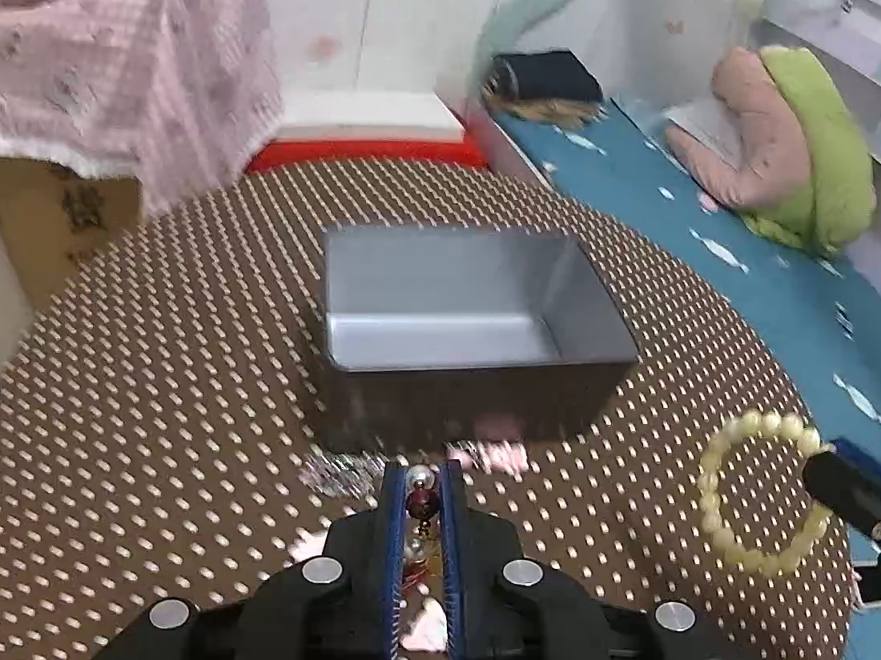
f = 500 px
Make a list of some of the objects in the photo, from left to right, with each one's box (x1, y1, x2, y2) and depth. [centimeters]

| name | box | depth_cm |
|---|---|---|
| gray storage box | [322, 226, 638, 450] | 29.9 |
| folded dark clothing | [485, 50, 602, 103] | 130.6 |

